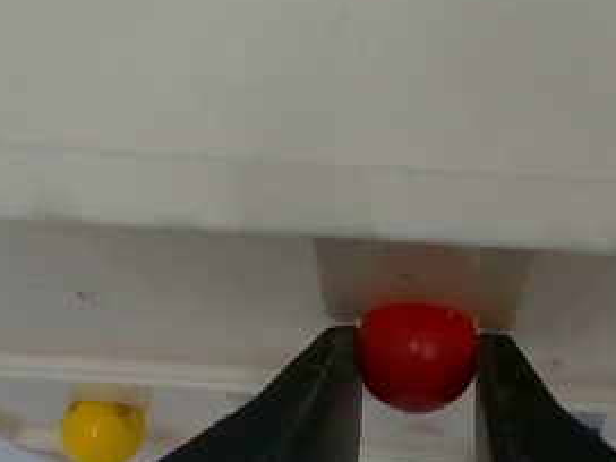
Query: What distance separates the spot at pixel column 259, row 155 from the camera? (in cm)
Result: about 10.5cm
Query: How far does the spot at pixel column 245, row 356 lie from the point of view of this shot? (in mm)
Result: about 161mm
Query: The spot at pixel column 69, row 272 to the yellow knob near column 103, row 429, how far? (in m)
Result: about 0.086m
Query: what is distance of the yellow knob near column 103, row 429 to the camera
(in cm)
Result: about 20.5cm
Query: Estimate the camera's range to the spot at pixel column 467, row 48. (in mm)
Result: about 108mm
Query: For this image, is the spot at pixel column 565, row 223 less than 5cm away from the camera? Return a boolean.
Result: false
